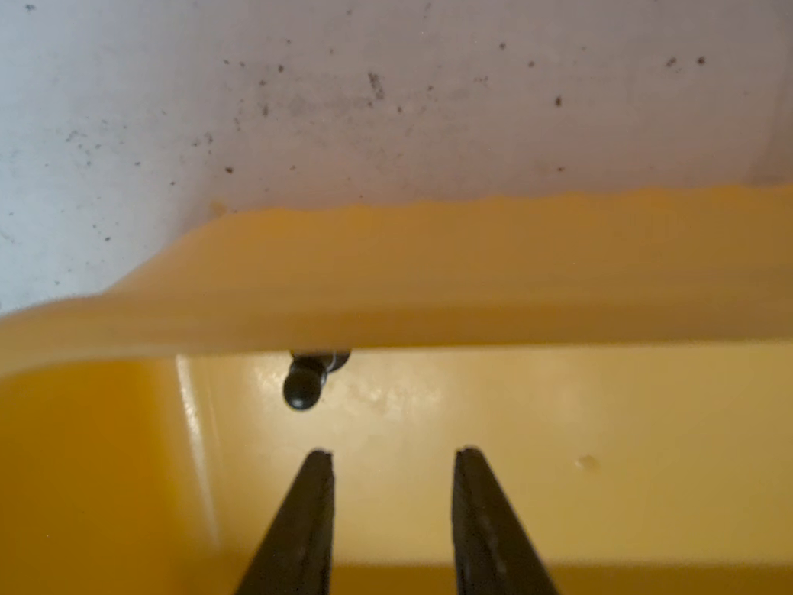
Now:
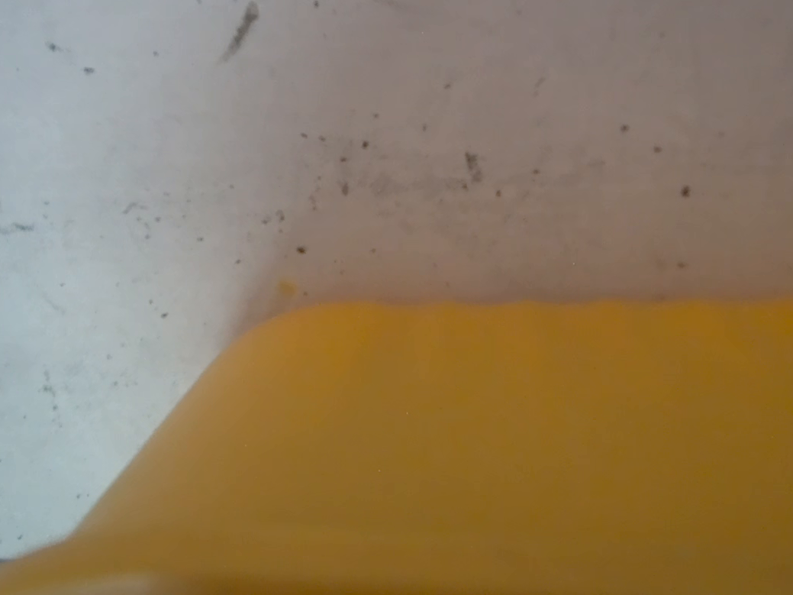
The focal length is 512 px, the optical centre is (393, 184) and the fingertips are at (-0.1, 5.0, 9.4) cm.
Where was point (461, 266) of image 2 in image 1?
[371, 179]
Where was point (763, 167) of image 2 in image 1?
[621, 77]
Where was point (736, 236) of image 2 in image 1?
[604, 140]
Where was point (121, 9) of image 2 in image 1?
out of view
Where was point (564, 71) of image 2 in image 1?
out of view
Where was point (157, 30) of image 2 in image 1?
out of view
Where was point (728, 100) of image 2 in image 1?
[587, 18]
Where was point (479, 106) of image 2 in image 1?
[378, 30]
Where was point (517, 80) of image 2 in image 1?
[408, 5]
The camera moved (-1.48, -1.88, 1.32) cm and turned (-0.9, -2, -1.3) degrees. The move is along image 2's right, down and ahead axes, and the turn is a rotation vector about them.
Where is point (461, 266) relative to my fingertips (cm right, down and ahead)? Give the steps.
In image 1: (371, 179)
Lens distortion: small
Corrected for the turn = (371, 179) rotated by (0.9, 2, 1.3) degrees = (389, 171)
Disparity in y = 171 - 266 = -95 px
Pixels from centre = 171 - 184 = -13 px
Depth = (focal length * move down - pixels from centre * move ahead) / disparity = (512 * (-1.88) - (-13) * 1.32) / (-95) = (-962.56 - (-17.16)) / (-95) = -945.4 / (-95) = 10.0 cm
Right of the camera = (x - centre x) * depth / focal length = (461 - 393) * 10.0 / 512 = 1.3 cm
Down from the camera = (y - centre y) * depth / focal length = (266 - 184) * 10.0 / 512 = 1.6 cm
From the fingertips = (right, down, depth) - fingertips = (1.3, 1.6, 10.0) - (-0.1, 5.0, 9.4) = (1.4, -3.4, 0.6) cm
Between the fingers? no
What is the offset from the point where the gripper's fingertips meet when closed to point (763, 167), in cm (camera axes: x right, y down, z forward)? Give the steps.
In image 1: (621, 77)
Lens distortion: small
Corrected for the turn = (621, 77) rotated by (0.9, 2, 1.3) degrees = (646, 72)
Disparity in x = 646 - 763 = -117 px
Pixels from centre = 646 - 393 = 253 px
Depth = (focal length * move right - pixels from centre * move ahead) / disparity = (512 * (-1.48) - 253 * 1.32) / (-117) = (-757.76 - 333.96) / (-117) = -1091.72 / (-117) = 9.3 cm
Right of the camera = (x - centre x) * depth / focal length = (763 - 393) * 9.3 / 512 = 6.7 cm
Down from the camera = (y - centre y) * depth / focal length = (167 - 184) * 9.3 / 512 = -0.3 cm
From the fingertips = (right, down, depth) - fingertips = (6.7, -0.3, 9.3) - (-0.1, 5.0, 9.4) = (6.8, -5.3, -0.1) cm
Between the fingers? no
